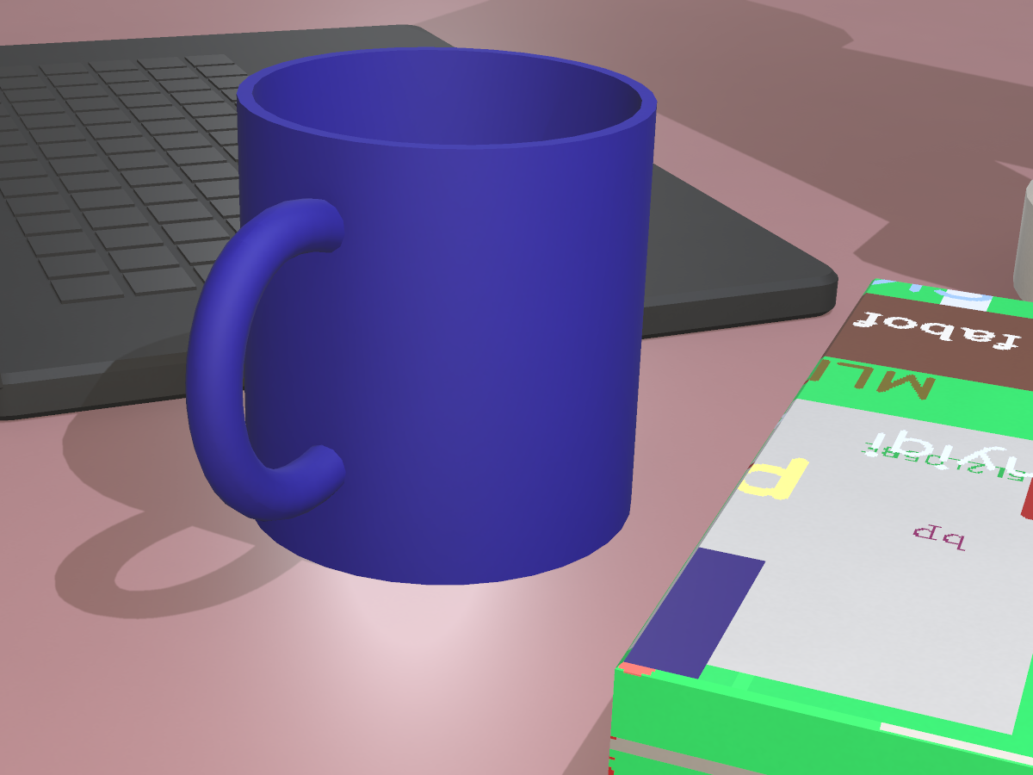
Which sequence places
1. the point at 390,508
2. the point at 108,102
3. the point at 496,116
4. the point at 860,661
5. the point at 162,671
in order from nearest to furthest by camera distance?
the point at 860,661, the point at 162,671, the point at 390,508, the point at 496,116, the point at 108,102

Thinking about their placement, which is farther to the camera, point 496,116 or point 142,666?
point 496,116

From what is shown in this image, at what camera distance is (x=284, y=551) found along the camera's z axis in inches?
14.53

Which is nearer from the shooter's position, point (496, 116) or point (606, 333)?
point (606, 333)

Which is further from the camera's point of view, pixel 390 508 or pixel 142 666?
pixel 390 508

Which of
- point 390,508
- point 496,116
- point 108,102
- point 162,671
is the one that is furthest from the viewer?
point 108,102

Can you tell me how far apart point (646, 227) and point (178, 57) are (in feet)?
1.33

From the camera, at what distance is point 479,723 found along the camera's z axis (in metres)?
0.31

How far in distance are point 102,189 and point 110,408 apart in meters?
0.14

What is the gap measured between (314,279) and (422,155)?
0.03 meters

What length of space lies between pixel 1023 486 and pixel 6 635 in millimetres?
185

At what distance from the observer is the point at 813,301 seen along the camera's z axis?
50.1 centimetres

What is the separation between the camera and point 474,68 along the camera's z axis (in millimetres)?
399

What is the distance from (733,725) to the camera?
216 mm

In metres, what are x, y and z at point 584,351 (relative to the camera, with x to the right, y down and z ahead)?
(0.013, -0.007, 0.351)

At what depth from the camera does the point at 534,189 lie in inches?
13.00

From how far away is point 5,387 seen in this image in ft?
1.37

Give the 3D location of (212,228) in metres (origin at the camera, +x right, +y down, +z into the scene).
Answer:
(-0.087, -0.046, 0.519)

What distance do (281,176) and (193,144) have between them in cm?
27.2

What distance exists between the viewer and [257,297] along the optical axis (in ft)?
1.04

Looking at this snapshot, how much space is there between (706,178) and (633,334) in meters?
0.28

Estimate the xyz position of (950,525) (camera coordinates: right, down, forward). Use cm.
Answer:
(6.2, 2.0, 25.6)

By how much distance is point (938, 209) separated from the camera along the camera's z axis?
605mm
